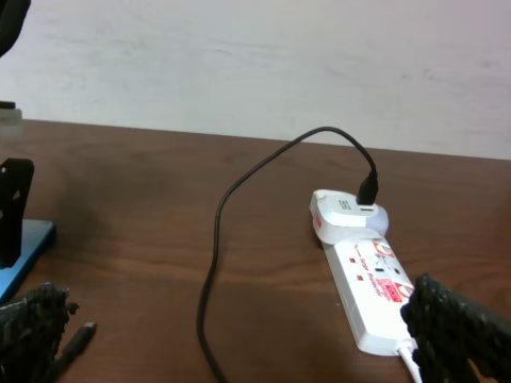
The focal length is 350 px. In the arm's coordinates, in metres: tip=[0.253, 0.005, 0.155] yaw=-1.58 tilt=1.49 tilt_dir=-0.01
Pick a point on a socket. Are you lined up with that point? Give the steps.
Socket: at (372, 278)
Where the gripper would land if it went straight down: below the image
Gap right in the image: about 0.133 m
Gap up in the image: about 0.162 m
Image right, in the arm's axes = (cos(yaw), sin(yaw)) = (cos(-1.58), sin(-1.58)) = (-0.009, -1.000)
Image up, in the arm's axes = (-sin(yaw), cos(yaw)) = (1.000, -0.009)
Move = gap right * image right + gap up * image up = 0.133 * (-0.009, -1.000) + 0.162 * (1.000, -0.009) = (0.161, -0.134) m
Goal = tip + move = (0.253, 0.005) + (0.161, -0.134) = (0.414, -0.129) m
Length of the move = sqrt(0.161^2 + (-0.134)^2) = 0.209 m
Lined up (within 0.02 m)? 0.209 >= 0.02, so no
